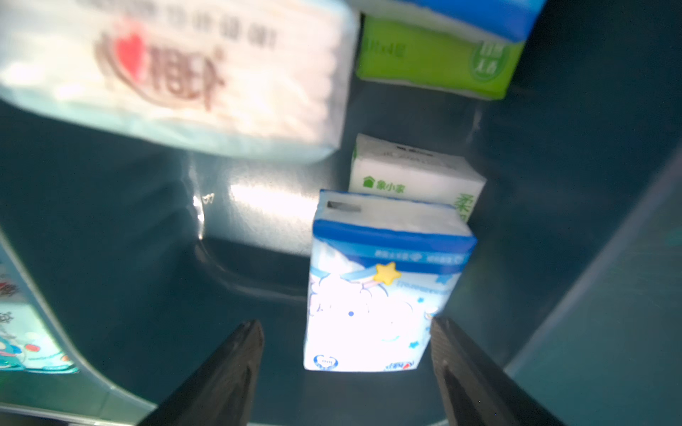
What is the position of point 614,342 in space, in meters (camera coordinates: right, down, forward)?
(0.208, 0.100, 0.181)

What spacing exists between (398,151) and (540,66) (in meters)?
0.055

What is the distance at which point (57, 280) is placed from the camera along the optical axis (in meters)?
0.074

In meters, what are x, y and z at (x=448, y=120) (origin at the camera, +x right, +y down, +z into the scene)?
(0.049, -0.034, 0.109)

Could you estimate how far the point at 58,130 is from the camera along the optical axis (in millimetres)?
68

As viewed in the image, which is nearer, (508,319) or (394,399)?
(508,319)

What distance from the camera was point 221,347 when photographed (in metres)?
0.075

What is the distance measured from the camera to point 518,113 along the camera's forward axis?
0.093 meters

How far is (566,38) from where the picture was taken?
0.253ft

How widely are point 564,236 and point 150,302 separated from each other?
0.161m

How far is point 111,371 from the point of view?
0.091 metres

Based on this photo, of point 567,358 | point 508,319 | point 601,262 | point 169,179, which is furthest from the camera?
point 567,358

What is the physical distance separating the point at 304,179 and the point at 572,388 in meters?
0.290

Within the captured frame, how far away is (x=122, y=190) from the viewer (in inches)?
3.55

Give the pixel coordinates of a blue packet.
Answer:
(380,295)

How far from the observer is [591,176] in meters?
0.068

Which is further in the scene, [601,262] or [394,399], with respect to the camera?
[394,399]

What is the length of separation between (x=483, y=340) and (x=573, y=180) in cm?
6.6
